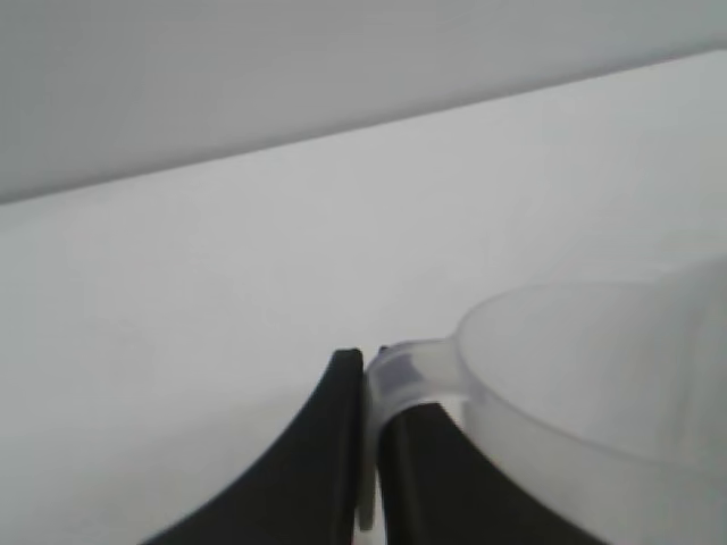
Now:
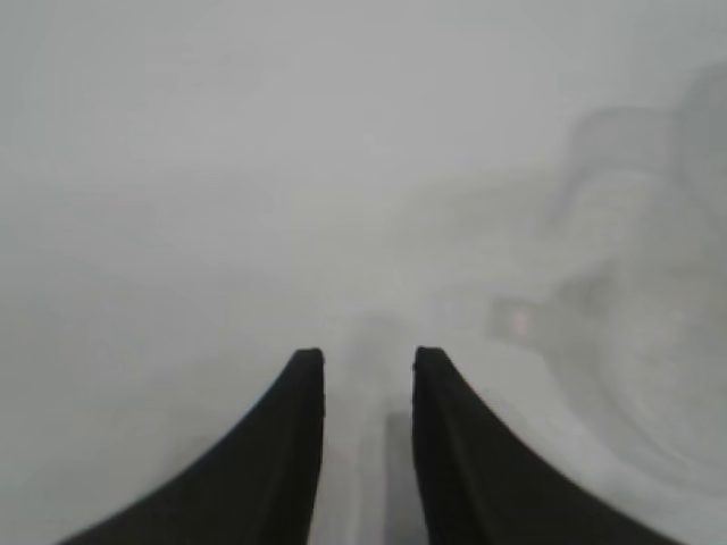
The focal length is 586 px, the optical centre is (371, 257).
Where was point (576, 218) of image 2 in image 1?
hidden
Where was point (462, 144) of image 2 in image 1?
hidden
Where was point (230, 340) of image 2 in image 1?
out of view
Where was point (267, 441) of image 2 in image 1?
on the gripper
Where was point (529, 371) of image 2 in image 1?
out of view
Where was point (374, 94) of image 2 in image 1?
[249, 356]
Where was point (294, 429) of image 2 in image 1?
on the gripper
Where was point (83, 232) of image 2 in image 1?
out of view
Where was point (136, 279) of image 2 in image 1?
out of view
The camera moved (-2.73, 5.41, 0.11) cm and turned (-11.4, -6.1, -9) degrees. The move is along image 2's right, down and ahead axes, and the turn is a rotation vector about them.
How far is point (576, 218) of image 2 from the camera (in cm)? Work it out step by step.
In image 1: hidden, so can't triangulate
Depth by eye: about 20.8 cm
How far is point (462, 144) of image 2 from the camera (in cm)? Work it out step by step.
In image 1: hidden, so can't triangulate
Depth by eye: about 23.0 cm
